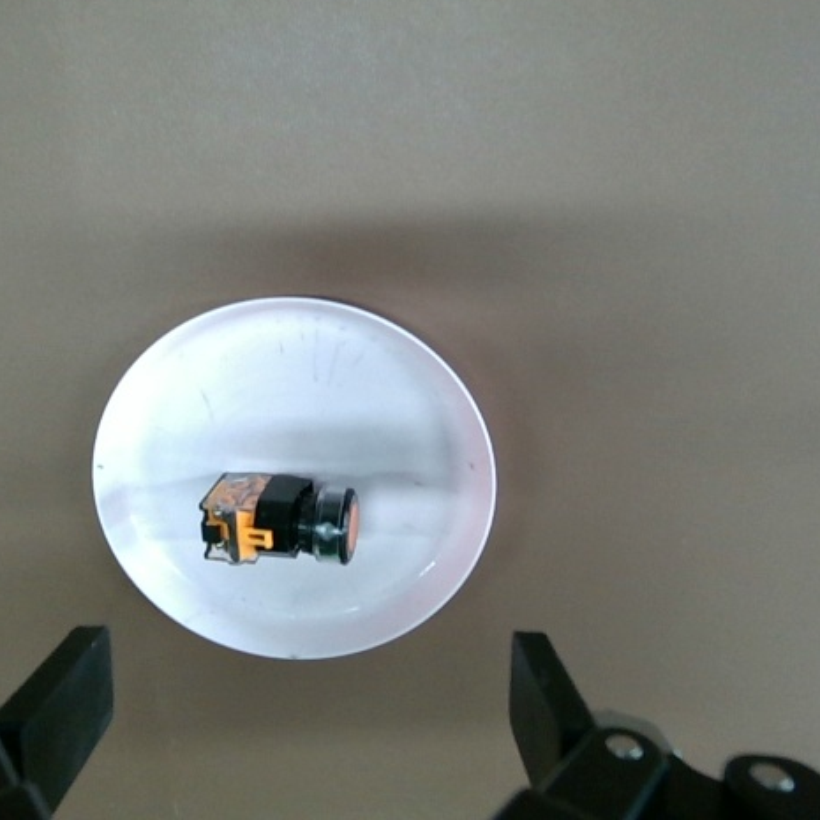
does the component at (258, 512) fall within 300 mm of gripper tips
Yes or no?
Yes.
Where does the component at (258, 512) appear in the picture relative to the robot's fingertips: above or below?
Above.
